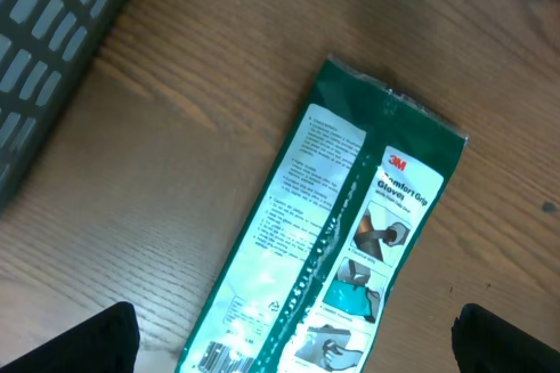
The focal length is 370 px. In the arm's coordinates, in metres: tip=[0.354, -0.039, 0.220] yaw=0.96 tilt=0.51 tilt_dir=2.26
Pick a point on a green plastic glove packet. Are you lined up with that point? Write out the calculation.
Green plastic glove packet: pixel (280, 345)
Spot straight below the gripper: (255, 245)
Error right in the image: about 0.020 m
Error up in the image: about -0.076 m
Image right, in the arm's axes = (cos(yaw), sin(yaw)) = (cos(0.96), sin(0.96)) = (0.574, 0.819)
Image up, in the arm's axes = (-sin(yaw), cos(yaw)) = (-0.819, 0.574)
Move = error right * image right + error up * image up = 0.020 * (0.574, 0.819) + (-0.076) * (-0.819, 0.574) = (0.074, -0.027) m
New position = tip + move = (0.354, -0.039) + (0.074, -0.027) = (0.428, -0.066) m
Distance to move = sqrt(0.074^2 + (-0.027)^2) = 0.079 m
Lined up (within 0.02 m)? 0.079 >= 0.02, so no
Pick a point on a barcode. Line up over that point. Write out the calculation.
Barcode: pixel (226, 364)
Spot straight below the gripper: (255, 245)
Error right in the image: about -0.020 m
Error up in the image: about -0.092 m
Image right, in the arm's axes = (cos(yaw), sin(yaw)) = (cos(0.96), sin(0.96)) = (0.574, 0.819)
Image up, in the arm's axes = (-sin(yaw), cos(yaw)) = (-0.819, 0.574)
Move = error right * image right + error up * image up = -0.020 * (0.574, 0.819) + (-0.092) * (-0.819, 0.574) = (0.064, -0.069) m
New position = tip + move = (0.354, -0.039) + (0.064, -0.069) = (0.418, -0.108) m
Distance to move = sqrt(0.064^2 + (-0.069)^2) = 0.094 m
Already lined up (within 0.02 m)? 0.094 >= 0.02, so no
